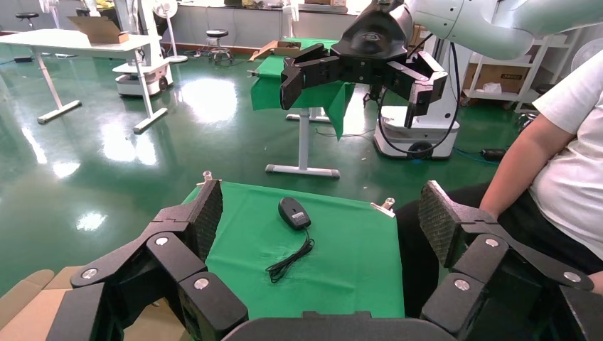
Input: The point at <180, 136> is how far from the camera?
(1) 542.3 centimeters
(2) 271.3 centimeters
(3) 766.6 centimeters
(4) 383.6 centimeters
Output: (2) 271.3 centimeters
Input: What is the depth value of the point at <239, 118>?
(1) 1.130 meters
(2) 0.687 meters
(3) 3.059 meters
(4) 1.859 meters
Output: (3) 3.059 meters
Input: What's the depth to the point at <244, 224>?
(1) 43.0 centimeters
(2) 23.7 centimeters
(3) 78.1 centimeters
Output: (3) 78.1 centimeters
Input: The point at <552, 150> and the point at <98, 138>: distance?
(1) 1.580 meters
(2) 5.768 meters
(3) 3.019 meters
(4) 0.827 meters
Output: (3) 3.019 meters
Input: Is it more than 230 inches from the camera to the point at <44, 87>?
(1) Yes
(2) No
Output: (2) No
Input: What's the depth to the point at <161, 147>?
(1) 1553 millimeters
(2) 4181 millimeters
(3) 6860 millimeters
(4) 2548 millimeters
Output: (4) 2548 millimeters
